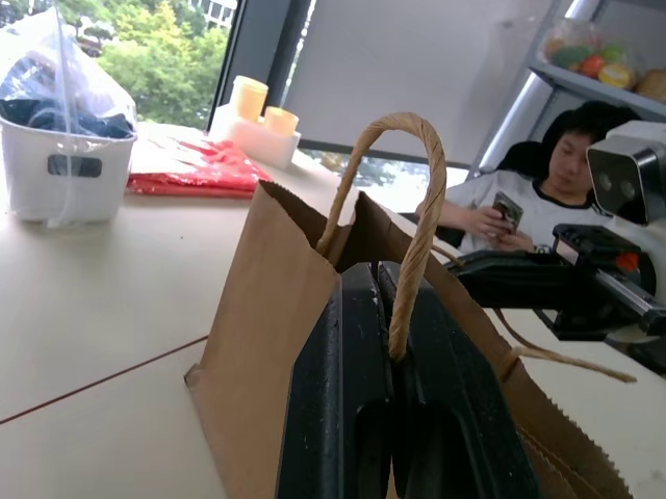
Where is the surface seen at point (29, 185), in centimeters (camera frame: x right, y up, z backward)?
(-23.2, 4.9, -31.5)

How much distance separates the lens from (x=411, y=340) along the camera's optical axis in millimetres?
64

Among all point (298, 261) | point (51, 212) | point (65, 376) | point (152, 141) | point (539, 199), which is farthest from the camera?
point (539, 199)

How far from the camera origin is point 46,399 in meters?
0.22

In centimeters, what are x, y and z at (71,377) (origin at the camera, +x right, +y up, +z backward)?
(-15.2, -7.6, -24.0)

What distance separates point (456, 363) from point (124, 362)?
25.7cm

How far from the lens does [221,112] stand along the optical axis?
65.3 centimetres

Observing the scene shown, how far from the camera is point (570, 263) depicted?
199mm

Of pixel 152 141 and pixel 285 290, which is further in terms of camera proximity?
pixel 152 141

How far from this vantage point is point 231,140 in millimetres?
655

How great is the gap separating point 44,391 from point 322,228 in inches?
7.24

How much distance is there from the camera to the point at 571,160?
38.93 inches

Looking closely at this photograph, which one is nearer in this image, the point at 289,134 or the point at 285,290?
the point at 285,290

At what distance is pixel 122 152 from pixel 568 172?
39.50 inches

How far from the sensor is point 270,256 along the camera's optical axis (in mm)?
169

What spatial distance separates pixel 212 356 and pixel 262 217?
9.7 centimetres

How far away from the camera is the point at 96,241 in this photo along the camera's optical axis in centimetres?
35.9
